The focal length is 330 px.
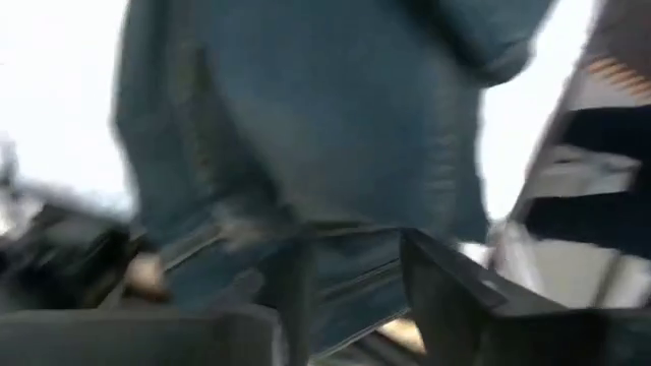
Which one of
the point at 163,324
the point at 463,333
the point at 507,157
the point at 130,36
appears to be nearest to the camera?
the point at 163,324

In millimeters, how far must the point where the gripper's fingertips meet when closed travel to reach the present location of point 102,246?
209

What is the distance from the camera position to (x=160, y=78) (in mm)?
233

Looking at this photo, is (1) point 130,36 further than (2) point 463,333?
Yes

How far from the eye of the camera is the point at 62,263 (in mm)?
213

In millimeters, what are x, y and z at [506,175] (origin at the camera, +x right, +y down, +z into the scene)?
(191, -11, 352)

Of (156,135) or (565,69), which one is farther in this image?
(565,69)

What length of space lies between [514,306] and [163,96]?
0.25 meters

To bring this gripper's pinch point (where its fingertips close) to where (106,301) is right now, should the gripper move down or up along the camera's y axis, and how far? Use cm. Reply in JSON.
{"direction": "down", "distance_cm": 6.4}

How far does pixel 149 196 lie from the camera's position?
0.25m

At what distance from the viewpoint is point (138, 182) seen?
244 mm

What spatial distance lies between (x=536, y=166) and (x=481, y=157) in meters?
0.08

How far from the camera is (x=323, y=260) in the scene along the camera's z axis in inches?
9.76

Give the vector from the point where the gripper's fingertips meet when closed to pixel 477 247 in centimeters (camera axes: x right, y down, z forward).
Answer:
(14.9, 4.7, 24.0)

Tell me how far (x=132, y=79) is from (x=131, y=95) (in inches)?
0.42

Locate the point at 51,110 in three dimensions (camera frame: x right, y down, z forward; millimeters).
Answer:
(-193, -53, 227)

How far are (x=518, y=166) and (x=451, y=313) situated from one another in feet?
1.11

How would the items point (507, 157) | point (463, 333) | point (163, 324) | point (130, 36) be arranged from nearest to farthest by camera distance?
point (163, 324) → point (463, 333) → point (130, 36) → point (507, 157)

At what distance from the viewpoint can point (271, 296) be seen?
63 mm

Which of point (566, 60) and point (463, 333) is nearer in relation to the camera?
point (463, 333)

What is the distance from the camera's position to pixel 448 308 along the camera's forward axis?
0.07m

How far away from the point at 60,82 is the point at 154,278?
0.502 ft

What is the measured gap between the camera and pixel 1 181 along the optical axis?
222mm

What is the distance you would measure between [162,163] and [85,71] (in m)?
0.08

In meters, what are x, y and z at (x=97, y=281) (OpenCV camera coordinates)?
(-0.162, 0.067, 0.229)

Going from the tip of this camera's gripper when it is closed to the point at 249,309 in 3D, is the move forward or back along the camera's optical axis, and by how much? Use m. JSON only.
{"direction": "back", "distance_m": 0.053}

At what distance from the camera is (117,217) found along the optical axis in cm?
24.9
